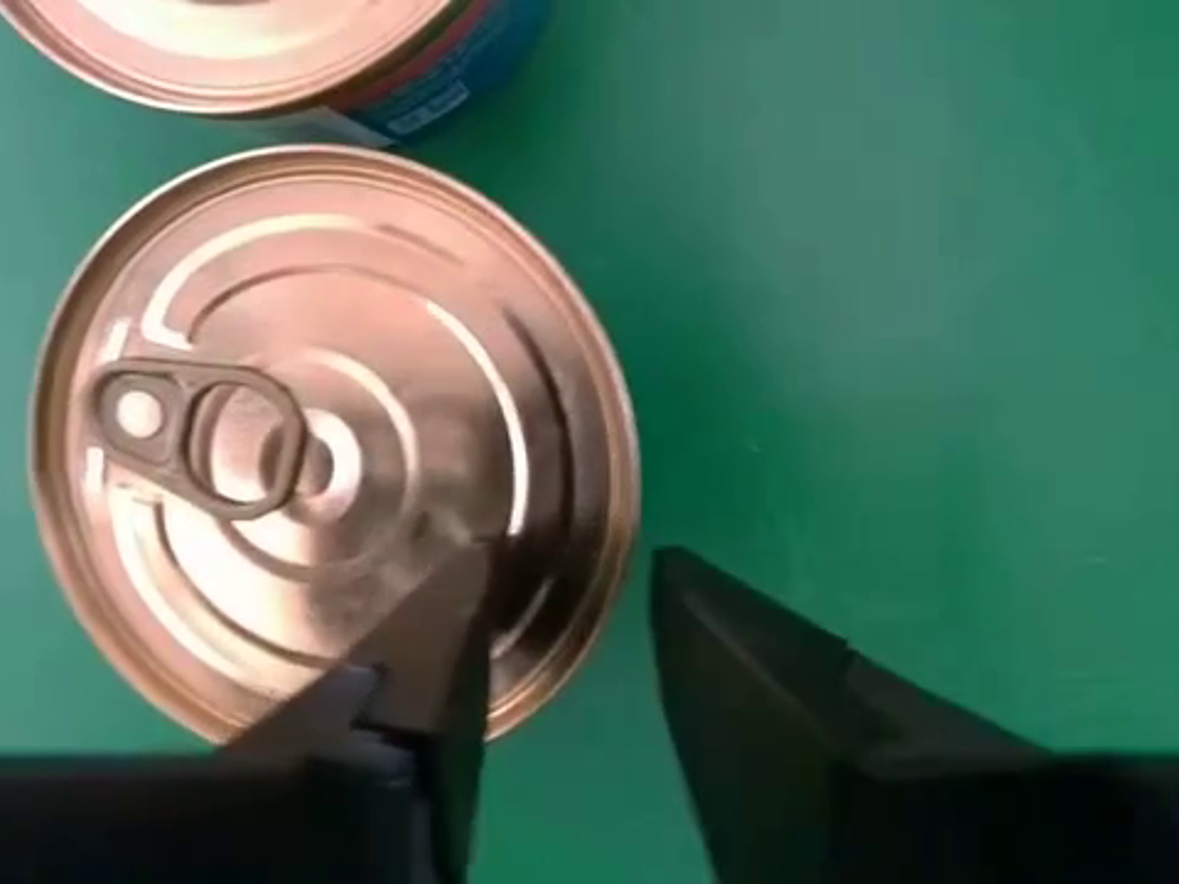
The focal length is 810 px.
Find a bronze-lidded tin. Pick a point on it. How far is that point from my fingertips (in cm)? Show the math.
Where the fingertips would meet: pixel (576, 582), depth: about 10.9 cm
Bronze-lidded tin: pixel (335, 443), depth: about 10.1 cm
Forward = object depth - fingertip depth = 10.1 - 10.9 = -0.8 cm
Right of the fingertips: about -3.1 cm
Down from the fingertips: about -1.9 cm
Distance = sqrt(forward^2 + right^2 + down^2) = sqrt((-0.8)^2 + (-3.1)^2 + (-1.9)^2) = 3.7 cm
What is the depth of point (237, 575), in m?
0.105
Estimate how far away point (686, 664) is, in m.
0.099
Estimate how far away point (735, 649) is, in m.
0.081
